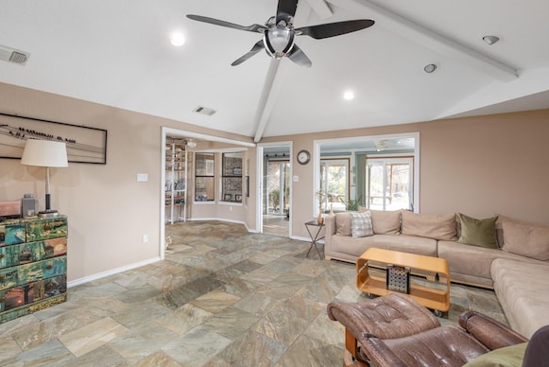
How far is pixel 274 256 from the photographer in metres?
4.49

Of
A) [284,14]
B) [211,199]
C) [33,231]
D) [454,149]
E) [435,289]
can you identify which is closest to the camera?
[284,14]

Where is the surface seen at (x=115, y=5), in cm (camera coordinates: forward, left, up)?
(238, 154, 173)

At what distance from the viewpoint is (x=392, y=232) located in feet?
14.4

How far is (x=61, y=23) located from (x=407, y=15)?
3337mm

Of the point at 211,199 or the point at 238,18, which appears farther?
the point at 211,199

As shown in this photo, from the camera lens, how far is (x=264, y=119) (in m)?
5.38

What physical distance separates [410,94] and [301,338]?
373 cm

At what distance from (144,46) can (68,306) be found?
3.00 metres

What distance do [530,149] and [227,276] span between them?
4.72 m

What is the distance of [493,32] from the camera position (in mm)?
2459

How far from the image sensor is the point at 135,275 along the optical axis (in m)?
3.53

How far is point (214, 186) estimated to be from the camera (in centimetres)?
820

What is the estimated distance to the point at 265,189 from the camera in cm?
911

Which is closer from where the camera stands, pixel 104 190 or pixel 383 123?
pixel 104 190

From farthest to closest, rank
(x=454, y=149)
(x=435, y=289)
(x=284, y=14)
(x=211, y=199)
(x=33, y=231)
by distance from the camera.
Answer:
(x=211, y=199), (x=454, y=149), (x=435, y=289), (x=33, y=231), (x=284, y=14)

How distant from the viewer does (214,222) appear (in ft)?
24.9

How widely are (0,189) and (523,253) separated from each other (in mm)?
6143

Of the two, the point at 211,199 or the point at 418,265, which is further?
the point at 211,199

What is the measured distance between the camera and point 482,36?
8.33 ft

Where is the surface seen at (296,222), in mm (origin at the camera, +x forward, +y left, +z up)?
(5802, -475, -882)

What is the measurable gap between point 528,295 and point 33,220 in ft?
15.3

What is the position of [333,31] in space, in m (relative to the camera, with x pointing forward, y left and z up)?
(2.09, -0.47, 1.24)
